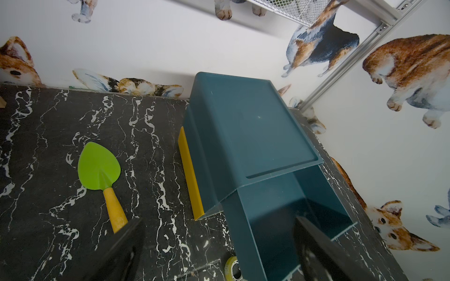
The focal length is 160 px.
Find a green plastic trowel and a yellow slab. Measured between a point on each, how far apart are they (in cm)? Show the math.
Green plastic trowel: at (99, 167), depth ≈ 33.8 cm
Yellow slab: at (193, 187), depth ≈ 34.1 cm
Offset across the image ≈ 20.5 cm
Depth offset = 34.1 - 33.8 = 0.3 cm
Distance = √(offset across the image² + depth offset²) = √(20.5² + 0.3²) = 20.5 cm
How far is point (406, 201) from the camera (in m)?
0.54
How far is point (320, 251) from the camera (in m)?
0.07
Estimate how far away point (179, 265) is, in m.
0.31
